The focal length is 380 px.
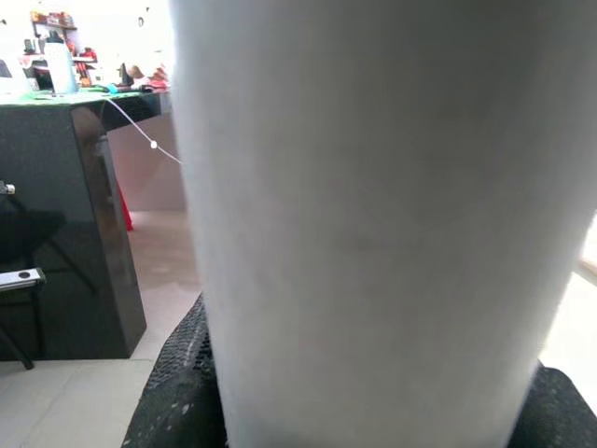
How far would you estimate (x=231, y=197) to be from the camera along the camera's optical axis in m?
0.053

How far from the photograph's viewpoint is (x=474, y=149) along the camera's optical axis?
4.4 centimetres

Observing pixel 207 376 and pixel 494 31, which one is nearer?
pixel 494 31

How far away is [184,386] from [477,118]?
0.057m

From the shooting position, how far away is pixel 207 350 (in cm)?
6.6

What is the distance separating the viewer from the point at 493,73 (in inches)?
1.61

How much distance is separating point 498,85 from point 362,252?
0.025m

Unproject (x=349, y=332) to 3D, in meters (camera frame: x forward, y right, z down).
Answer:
(0.054, 0.007, 0.016)

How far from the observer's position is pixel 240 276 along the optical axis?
2.24 inches

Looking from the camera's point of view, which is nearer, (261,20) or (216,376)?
(261,20)

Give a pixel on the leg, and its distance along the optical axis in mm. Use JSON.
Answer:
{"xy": [374, 225], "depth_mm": 48}

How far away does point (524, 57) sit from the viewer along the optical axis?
41mm

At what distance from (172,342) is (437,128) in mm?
57

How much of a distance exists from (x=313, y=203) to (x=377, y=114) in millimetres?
13

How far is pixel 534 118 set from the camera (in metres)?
0.043

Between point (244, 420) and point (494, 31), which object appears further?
point (244, 420)

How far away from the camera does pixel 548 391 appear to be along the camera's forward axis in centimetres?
6.4

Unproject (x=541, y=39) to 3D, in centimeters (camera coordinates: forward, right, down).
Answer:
(4.0, 2.6, -1.9)
